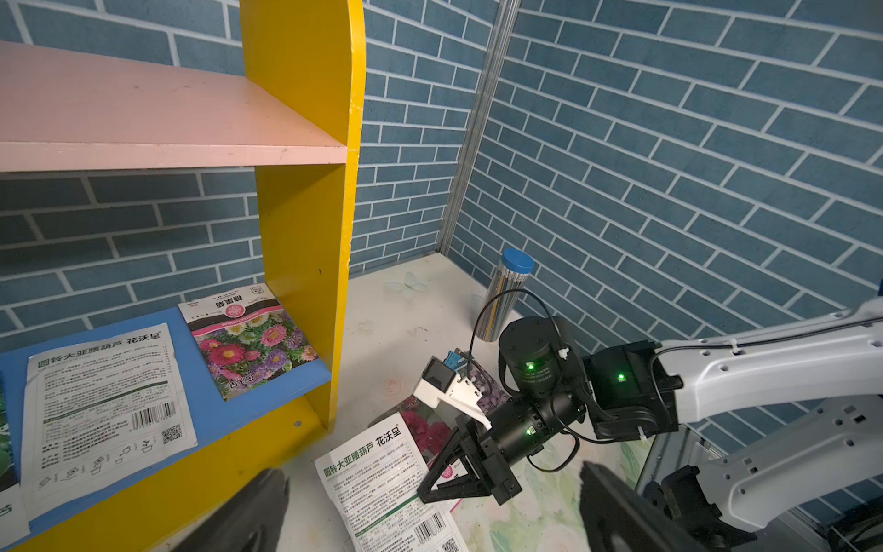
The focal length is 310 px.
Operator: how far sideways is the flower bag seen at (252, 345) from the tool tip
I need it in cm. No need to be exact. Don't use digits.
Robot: Twenty-three centimetres to the left.
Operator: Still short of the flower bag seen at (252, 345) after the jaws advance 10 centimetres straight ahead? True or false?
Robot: True.
